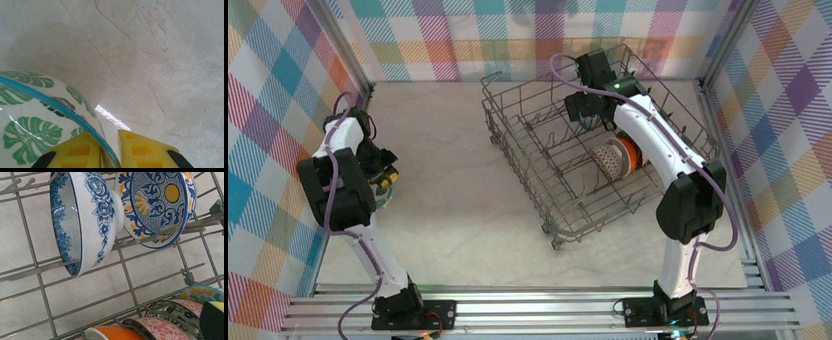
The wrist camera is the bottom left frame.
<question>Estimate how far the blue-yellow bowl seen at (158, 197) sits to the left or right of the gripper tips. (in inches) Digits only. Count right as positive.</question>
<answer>3.6</answer>
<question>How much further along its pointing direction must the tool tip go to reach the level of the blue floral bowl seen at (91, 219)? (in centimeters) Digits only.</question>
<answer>8.9</answer>
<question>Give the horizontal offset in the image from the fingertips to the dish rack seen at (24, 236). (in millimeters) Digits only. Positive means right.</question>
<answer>-91</answer>
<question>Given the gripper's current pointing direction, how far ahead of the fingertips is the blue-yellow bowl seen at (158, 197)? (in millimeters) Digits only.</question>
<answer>216</answer>
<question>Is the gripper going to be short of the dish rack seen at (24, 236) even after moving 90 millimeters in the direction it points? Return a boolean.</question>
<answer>True</answer>
